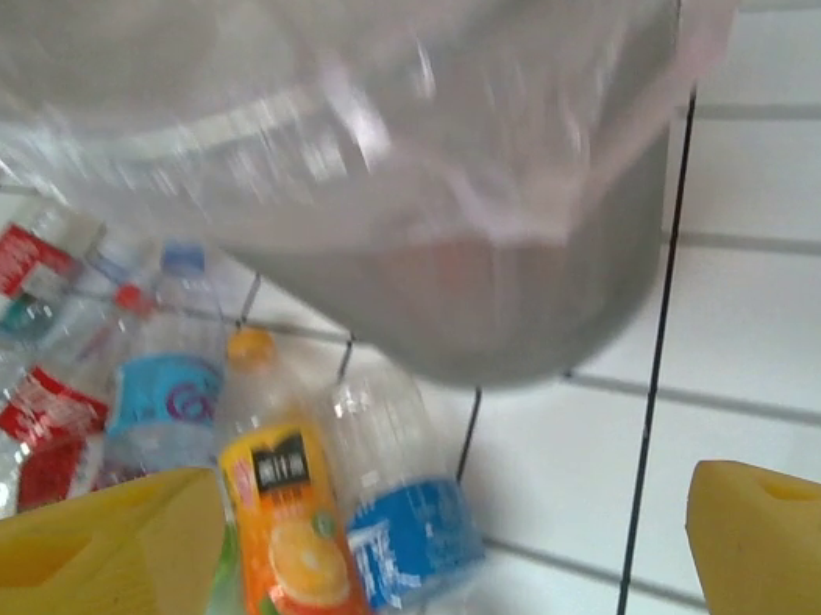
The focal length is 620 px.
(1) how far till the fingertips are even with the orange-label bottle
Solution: about 131 millimeters
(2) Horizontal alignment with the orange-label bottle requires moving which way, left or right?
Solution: left
